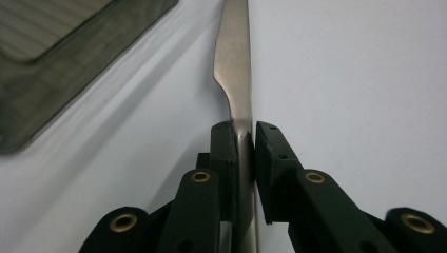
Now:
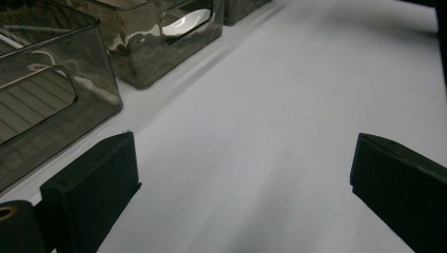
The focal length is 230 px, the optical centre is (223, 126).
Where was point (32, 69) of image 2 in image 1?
out of view
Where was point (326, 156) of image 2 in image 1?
[411, 44]
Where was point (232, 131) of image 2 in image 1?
[308, 21]
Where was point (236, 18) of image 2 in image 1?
out of view
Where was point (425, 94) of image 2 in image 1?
out of view
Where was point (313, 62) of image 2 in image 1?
out of view
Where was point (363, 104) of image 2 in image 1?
out of view
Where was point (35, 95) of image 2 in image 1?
out of view
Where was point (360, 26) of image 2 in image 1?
out of view
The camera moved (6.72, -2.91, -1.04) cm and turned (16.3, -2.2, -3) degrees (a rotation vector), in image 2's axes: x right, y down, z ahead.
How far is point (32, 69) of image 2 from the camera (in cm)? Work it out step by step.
In image 1: out of view, so can't triangulate
Depth ≈ 12.8 cm
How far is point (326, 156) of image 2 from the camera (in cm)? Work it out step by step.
In image 1: (411, 44)
Lens distortion: small
Without the rotation = (411, 44) rotated by (-16.3, 2.2, 3) degrees = (418, 121)
Parallax in x = 418 - 326 = 92 px
Pixels from centre = 418 - 223 = 195 px
Depth = (focal length · move right - pixels from centre · move ahead) / parallax = (230 · 6.72 - 195 · (-1.04)) / 92 = (1545.6 - (-202.8)) / 92 = 1748.4 / 92 = 19.0 cm
